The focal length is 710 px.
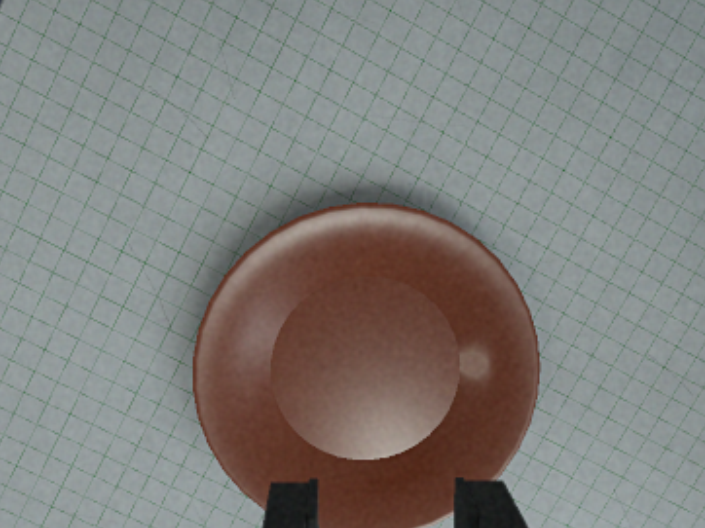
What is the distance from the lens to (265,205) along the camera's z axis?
359 mm

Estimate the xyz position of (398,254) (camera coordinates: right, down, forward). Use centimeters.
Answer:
(2.3, -0.5, 35.7)

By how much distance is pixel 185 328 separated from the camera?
0.365 meters

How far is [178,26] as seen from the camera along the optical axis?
0.345m

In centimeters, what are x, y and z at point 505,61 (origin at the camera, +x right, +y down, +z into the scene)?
(7.6, -10.1, 35.7)

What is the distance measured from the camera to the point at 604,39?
1.178ft

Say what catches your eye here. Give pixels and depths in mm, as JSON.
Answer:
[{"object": "plate", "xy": [367, 367], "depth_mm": 370}]

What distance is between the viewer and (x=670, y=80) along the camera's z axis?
0.364 meters

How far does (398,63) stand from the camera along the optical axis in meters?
0.354

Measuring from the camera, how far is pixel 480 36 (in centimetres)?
35.5

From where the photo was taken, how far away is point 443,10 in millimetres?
352
